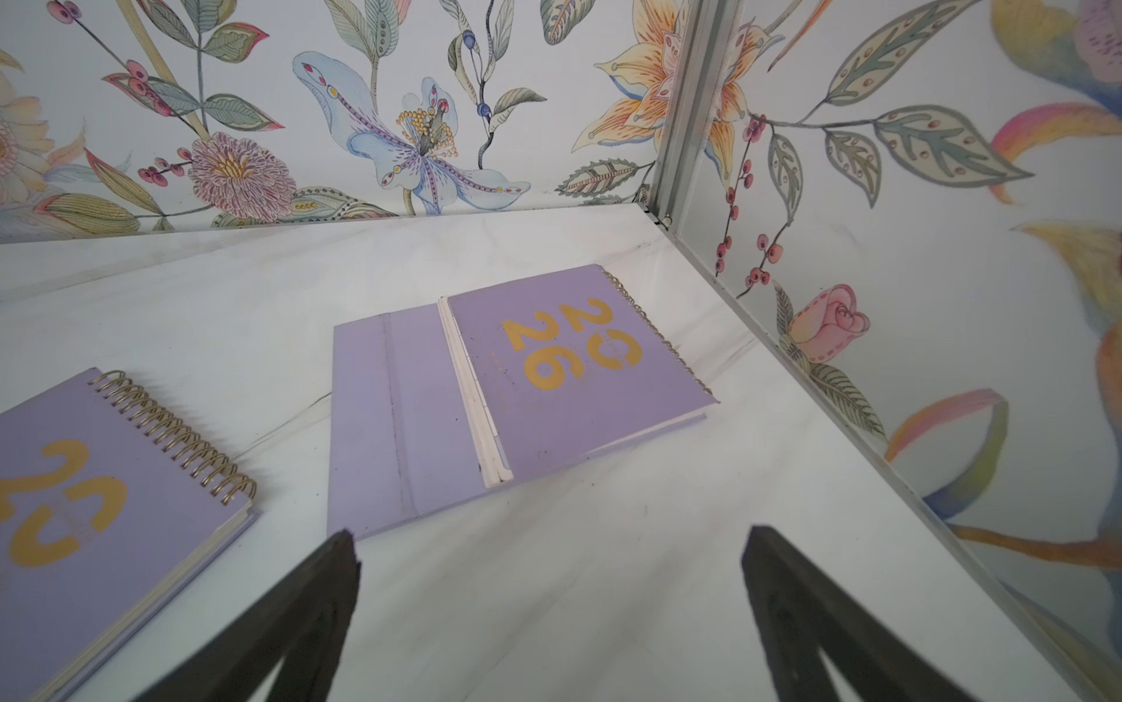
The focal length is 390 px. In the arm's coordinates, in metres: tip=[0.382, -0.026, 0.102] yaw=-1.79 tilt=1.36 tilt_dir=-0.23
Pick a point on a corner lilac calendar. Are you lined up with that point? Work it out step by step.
Corner lilac calendar: at (547, 389)
Where the gripper would land, going straight down: (539, 674)
Gap right in the image ~ 0.001 m
Gap up in the image ~ 0.125 m
Image right, in the arm's axes = (cos(yaw), sin(yaw)) = (cos(-1.79), sin(-1.79)) = (-0.217, -0.976)
Image up, in the arm's axes = (-sin(yaw), cos(yaw)) = (0.976, -0.217)
Move = gap right * image right + gap up * image up = 0.001 * (-0.217, -0.976) + 0.125 * (0.976, -0.217) = (0.122, -0.028) m
Target = tip + move = (0.382, -0.026) + (0.122, -0.028) = (0.504, -0.054) m
Length of the move = sqrt(0.122**2 + (-0.028)**2) = 0.125 m
Lined up (within 0.02 m)? 0.125 >= 0.02, so no
